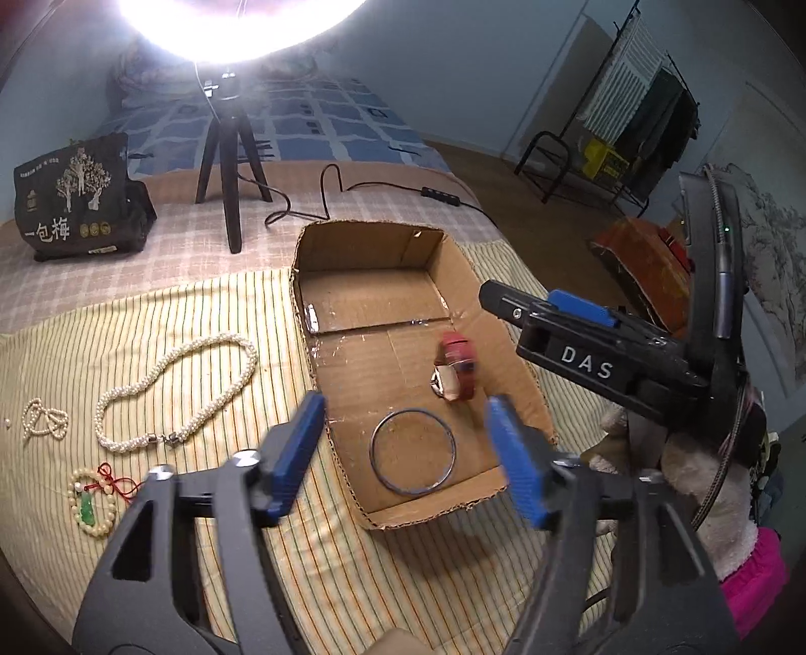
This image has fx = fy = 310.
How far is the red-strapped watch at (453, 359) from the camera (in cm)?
26.1
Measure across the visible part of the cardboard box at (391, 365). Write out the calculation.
Actual span ≈ 17.3 cm
Opposite edges: (318, 387), (507, 332)
Span in pixels = √((507 − 318)² + (387 − 332)²) = 197 px
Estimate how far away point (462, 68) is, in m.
1.270
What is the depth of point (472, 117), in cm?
157.4
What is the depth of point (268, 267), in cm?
30.9
